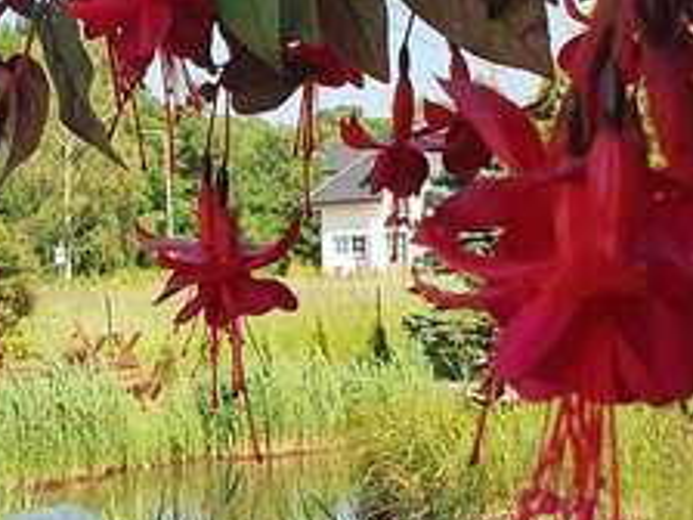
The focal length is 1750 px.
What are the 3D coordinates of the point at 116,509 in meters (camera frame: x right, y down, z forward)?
(-0.77, 0.84, 5.83)

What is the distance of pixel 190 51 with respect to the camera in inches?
15.8

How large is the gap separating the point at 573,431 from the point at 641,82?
55 mm

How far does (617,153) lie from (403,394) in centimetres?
741

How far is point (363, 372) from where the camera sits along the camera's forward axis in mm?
8412

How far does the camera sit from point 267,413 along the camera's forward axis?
25.7 ft

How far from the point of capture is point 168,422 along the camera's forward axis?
7.90m

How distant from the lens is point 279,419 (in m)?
8.09

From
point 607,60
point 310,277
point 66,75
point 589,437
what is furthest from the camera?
point 310,277

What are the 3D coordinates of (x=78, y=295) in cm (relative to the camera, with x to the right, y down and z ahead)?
(-213, 28, 1381)

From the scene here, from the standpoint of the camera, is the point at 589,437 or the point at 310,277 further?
the point at 310,277

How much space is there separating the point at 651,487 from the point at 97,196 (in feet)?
40.2

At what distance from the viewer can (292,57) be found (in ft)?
1.43

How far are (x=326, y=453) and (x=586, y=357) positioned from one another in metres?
7.86

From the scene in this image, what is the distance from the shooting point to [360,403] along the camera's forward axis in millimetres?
7944

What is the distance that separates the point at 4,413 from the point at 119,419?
0.71m

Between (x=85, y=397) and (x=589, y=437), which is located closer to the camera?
(x=589, y=437)

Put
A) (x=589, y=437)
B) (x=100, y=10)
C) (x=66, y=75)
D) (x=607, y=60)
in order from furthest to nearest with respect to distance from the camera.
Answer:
(x=66, y=75) → (x=100, y=10) → (x=589, y=437) → (x=607, y=60)

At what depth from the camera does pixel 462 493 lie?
5955mm

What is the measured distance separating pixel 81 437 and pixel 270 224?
358 inches

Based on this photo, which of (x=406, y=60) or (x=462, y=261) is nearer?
(x=462, y=261)

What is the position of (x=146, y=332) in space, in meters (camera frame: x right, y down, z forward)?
(-1.33, 0.48, 11.59)

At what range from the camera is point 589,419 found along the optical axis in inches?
9.6
